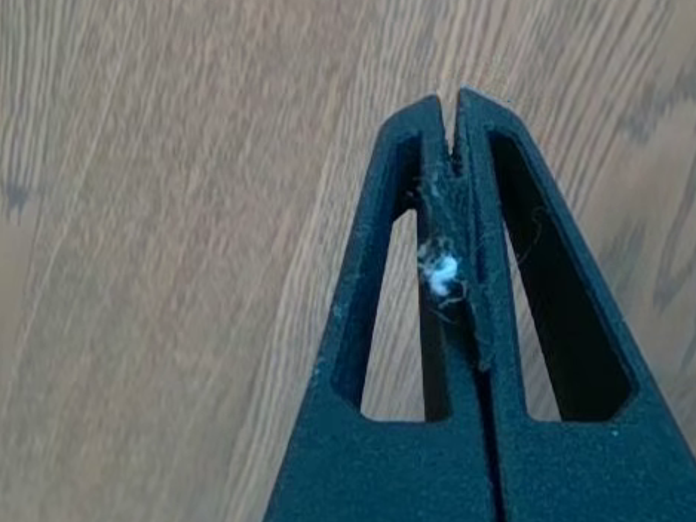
distance from camera to the surface at (690, 226)?
Answer: roughly 47.3 centimetres
Compare the depth of the surface at (79, 300) and the surface at (180, 60). Which is farther?
Answer: the surface at (79, 300)
Which lies at a shorter distance from the camera: the surface at (250, 269) or the surface at (86, 479)?
Answer: the surface at (250, 269)
What's the distance to the surface at (25, 45) from the camera position?
Answer: roughly 44.3 centimetres
